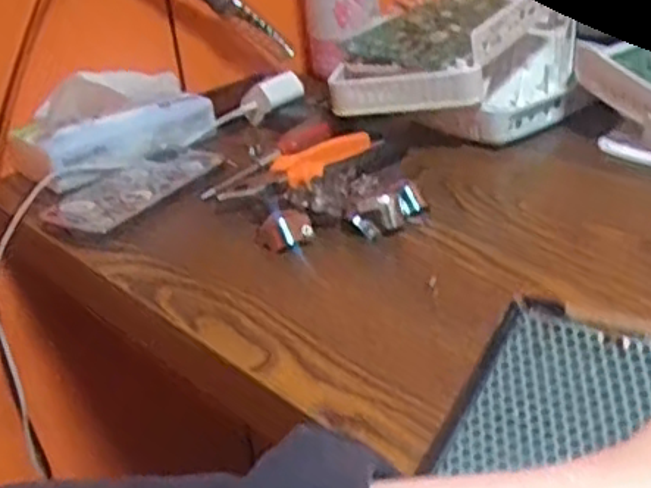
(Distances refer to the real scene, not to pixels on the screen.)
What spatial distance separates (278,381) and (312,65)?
430 millimetres

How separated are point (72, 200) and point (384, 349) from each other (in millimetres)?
244

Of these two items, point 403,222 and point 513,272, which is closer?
point 513,272

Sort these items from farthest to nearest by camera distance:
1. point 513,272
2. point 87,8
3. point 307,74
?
point 307,74 → point 87,8 → point 513,272

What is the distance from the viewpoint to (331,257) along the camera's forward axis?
502mm

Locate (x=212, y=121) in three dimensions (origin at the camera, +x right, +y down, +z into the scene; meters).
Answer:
(-0.085, -0.092, 0.640)

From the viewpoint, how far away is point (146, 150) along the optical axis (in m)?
0.61

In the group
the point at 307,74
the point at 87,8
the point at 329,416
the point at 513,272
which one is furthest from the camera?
the point at 307,74

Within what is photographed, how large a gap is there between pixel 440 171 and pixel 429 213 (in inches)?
2.19

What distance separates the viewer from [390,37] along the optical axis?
62.9 centimetres

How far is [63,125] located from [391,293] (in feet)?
0.87

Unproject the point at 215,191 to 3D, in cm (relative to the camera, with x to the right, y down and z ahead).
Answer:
(-7.3, -3.4, 56.0)

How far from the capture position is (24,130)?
0.58 metres

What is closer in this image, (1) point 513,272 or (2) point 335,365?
(2) point 335,365

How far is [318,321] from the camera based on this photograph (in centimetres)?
44.7

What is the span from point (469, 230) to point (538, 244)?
4.4 centimetres

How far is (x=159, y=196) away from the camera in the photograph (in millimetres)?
561

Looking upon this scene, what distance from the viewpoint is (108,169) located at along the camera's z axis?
582 mm

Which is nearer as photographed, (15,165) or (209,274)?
(209,274)

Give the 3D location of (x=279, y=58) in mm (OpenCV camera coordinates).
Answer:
(-39, -160, 736)

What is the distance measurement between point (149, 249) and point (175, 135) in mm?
130

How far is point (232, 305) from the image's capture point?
463 millimetres

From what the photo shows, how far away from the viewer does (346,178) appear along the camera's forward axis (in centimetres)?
55.6
